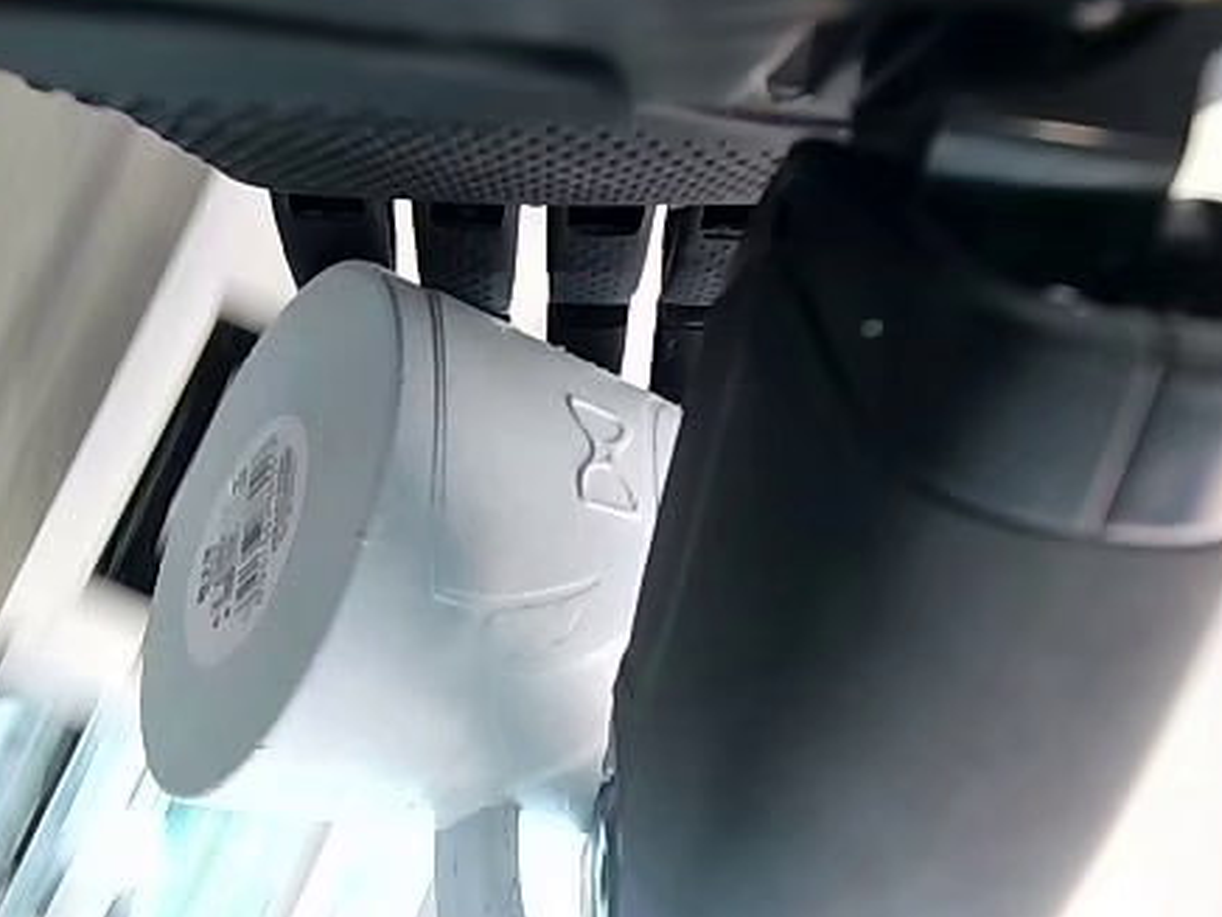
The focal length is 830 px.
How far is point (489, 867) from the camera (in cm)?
9.8
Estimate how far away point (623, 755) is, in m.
0.070
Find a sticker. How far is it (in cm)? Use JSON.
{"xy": [256, 517], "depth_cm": 11.0}
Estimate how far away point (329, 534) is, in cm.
9.3
